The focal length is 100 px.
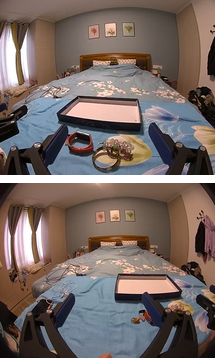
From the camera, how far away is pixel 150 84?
1.131 meters

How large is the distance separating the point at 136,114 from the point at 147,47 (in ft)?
7.611

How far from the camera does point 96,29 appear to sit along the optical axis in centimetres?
230.8

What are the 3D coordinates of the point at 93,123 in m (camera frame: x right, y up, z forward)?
(-0.043, -0.111, 0.290)

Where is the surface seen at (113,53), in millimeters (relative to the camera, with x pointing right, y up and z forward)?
(149, 846, 2374)

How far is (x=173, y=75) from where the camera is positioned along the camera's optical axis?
2.220m

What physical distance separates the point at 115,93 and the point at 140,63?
1.726 meters

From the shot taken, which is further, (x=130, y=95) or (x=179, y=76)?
(x=179, y=76)

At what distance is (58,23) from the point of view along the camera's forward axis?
241.8 centimetres

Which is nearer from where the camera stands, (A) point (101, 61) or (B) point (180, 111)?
(B) point (180, 111)

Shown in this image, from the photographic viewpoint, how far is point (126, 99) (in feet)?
1.462

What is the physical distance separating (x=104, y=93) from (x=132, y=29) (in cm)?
216.4

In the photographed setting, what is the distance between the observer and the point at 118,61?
2.273 metres

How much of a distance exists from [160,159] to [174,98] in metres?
0.710

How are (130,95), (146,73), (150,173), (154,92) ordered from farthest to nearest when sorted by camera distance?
(146,73) > (154,92) > (130,95) > (150,173)

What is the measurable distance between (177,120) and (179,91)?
243.8 centimetres

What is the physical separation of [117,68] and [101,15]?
63.29 inches

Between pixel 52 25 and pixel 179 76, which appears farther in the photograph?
pixel 52 25

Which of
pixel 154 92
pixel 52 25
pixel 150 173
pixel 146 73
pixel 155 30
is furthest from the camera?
pixel 52 25

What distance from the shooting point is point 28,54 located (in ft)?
6.553

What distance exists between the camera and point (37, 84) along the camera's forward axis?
2188mm

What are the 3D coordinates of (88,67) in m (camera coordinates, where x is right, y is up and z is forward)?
(-0.497, 0.539, 2.528)

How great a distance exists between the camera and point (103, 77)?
49.62 inches
